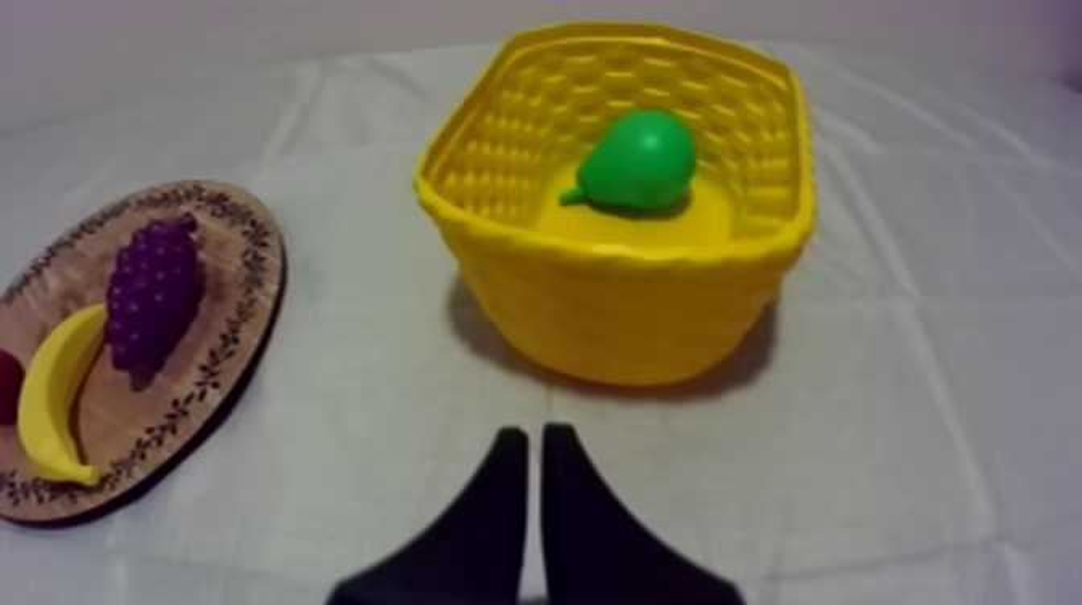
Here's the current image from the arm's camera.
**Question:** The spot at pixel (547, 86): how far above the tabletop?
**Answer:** 6.6 cm.

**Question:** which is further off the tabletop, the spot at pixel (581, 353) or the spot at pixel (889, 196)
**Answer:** The spot at pixel (581, 353).

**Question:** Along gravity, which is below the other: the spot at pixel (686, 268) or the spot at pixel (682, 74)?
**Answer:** The spot at pixel (682, 74).

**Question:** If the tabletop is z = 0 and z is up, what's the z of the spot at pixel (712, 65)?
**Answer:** 8.5 cm.

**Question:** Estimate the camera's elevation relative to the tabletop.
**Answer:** 26.3 cm.

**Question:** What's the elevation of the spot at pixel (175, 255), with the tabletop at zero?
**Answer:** 3.7 cm.

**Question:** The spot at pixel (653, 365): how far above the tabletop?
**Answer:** 2.6 cm.

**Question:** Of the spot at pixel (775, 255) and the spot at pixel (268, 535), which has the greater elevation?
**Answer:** The spot at pixel (775, 255).

